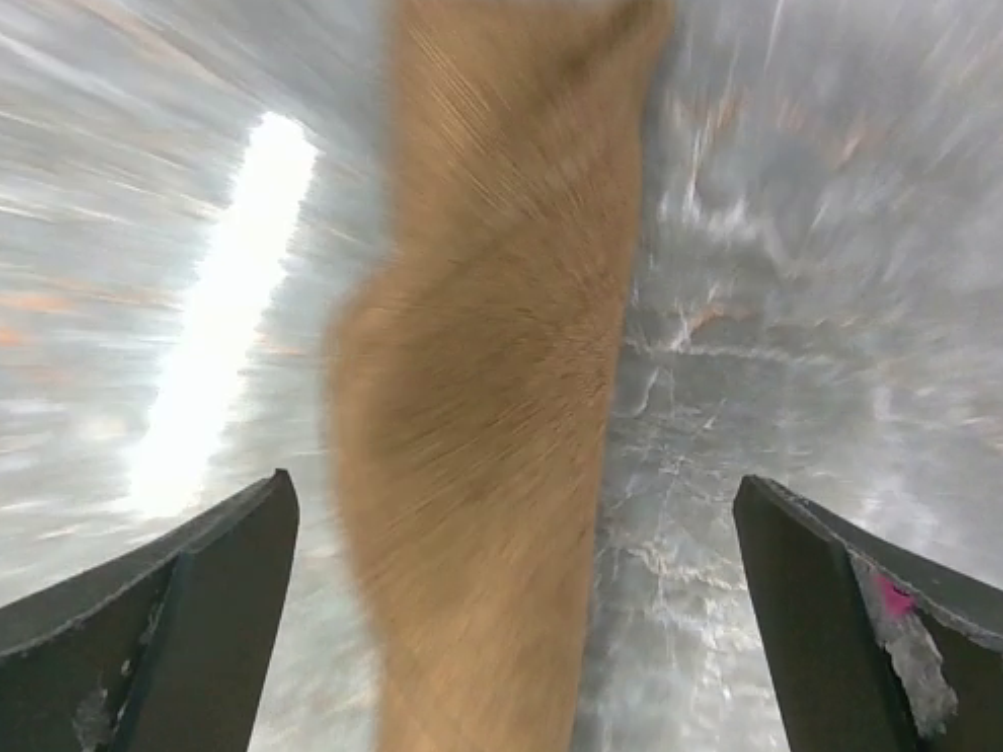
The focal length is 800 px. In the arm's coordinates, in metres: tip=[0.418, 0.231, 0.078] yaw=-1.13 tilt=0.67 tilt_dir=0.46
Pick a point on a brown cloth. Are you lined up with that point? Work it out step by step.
Brown cloth: at (477, 347)
Where the gripper would land if lowered straight down: (518, 454)
Offset right in the picture ≈ -0.010 m
Offset up in the picture ≈ 0.024 m
Picture right, in the arm's axes = (cos(yaw), sin(yaw)) = (cos(-1.13), sin(-1.13)) = (0.427, -0.904)
Picture up, in the arm's axes = (-sin(yaw), cos(yaw)) = (0.904, 0.427)
Move = offset right × picture right + offset up × picture up = -0.010 × (0.427, -0.904) + 0.024 × (0.904, 0.427) = (0.017, 0.019) m
Target = tip + move = (0.418, 0.231) + (0.017, 0.019) = (0.435, 0.250) m
Length of the move = √(0.017² + 0.019²) = 0.025 m
Lined up (within 0.02 m)? 0.025 ≥ 0.02, so no
